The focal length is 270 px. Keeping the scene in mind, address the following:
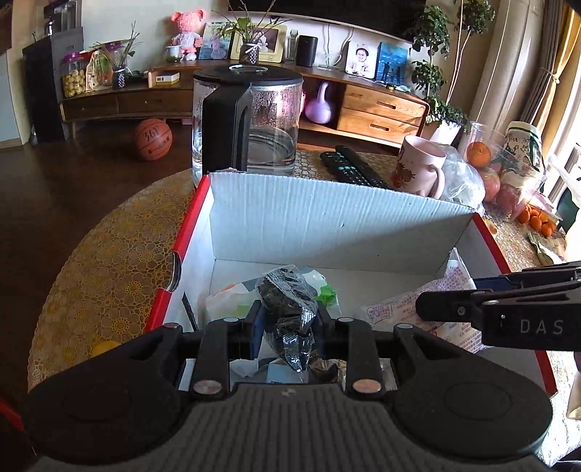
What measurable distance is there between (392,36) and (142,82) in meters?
1.64

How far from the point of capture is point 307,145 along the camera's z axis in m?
1.65

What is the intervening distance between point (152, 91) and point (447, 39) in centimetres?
182.4

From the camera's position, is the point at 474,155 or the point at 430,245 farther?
the point at 474,155

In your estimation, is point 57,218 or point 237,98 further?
point 57,218

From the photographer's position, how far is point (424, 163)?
15.51 inches

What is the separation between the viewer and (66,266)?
0.843ft

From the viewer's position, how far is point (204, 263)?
0.24m

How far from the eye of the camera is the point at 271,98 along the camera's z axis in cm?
25.4

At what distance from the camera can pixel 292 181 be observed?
9.13 inches

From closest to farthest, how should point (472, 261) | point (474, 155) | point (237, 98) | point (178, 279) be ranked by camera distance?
point (178, 279), point (237, 98), point (472, 261), point (474, 155)

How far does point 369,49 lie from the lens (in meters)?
1.40

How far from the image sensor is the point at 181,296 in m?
0.17

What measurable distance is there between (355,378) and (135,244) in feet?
1.03

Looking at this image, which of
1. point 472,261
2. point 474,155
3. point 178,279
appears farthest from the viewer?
point 474,155

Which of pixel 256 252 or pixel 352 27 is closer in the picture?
pixel 256 252

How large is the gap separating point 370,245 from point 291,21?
1.74 meters

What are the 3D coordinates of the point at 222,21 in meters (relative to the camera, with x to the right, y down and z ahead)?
(-0.412, -1.411, 1.284)

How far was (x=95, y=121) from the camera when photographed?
1.58 meters

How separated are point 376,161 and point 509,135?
1.193ft

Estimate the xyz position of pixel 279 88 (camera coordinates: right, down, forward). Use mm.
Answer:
(-8, -159, 251)

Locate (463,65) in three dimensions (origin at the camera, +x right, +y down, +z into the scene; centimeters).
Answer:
(114.3, -114.3, 120.1)

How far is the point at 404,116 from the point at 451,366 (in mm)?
1672
